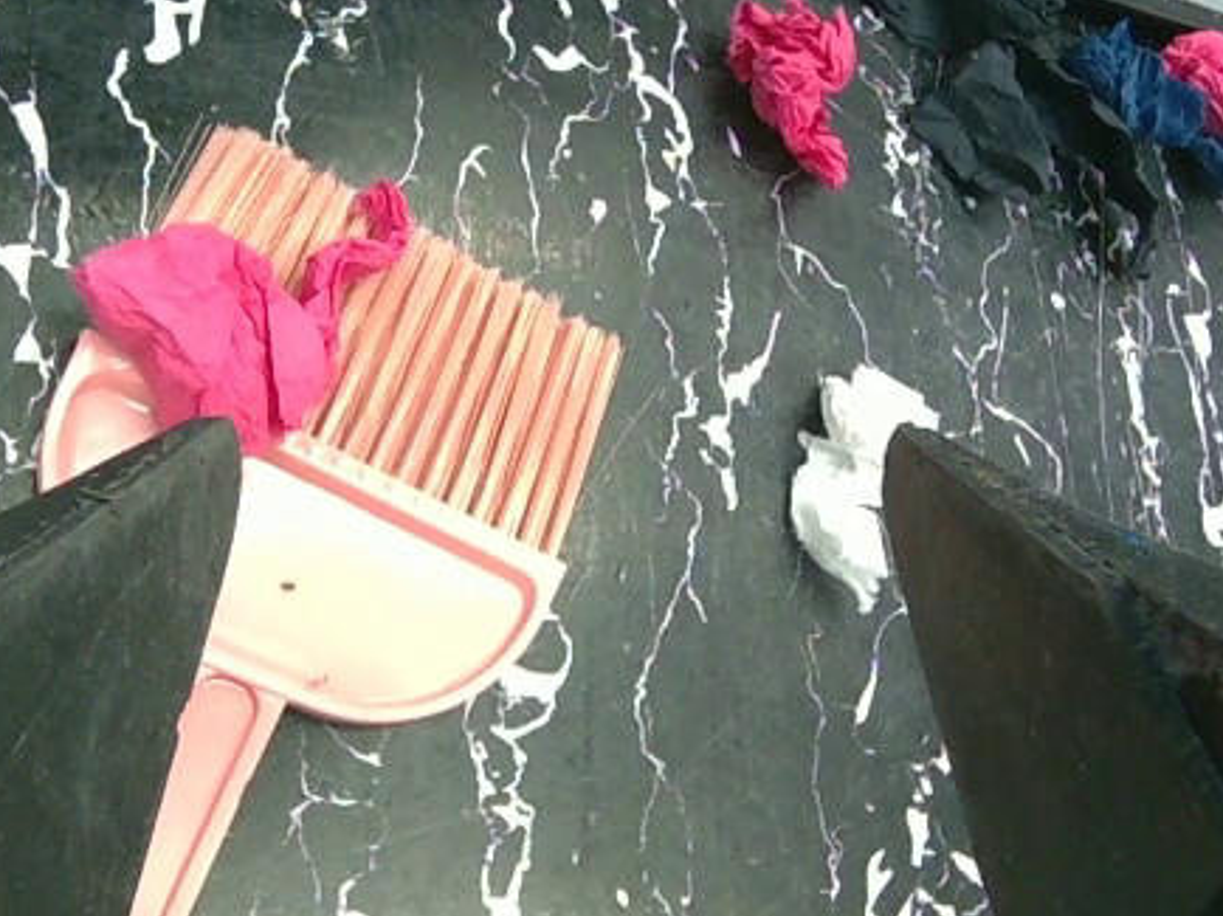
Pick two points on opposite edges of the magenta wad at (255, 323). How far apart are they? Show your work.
Physical size ≈ 4.5 cm
Opposite edges: (240, 241), (278, 441)
Size in the image = √((278 − 240)² + (441 − 241)²) = 204 px
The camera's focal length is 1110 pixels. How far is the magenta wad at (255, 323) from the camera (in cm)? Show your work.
Distance = focal length × physical size / size in the image = 1110 × 4.5 / 204 = 24.5 cm
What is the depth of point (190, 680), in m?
0.133
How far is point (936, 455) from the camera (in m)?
0.132
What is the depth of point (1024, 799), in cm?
10.5
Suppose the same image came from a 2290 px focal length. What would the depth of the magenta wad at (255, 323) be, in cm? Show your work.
Distance = focal length × physical size / size in the image = 2290 × 4.5 / 204 = 50.5 cm
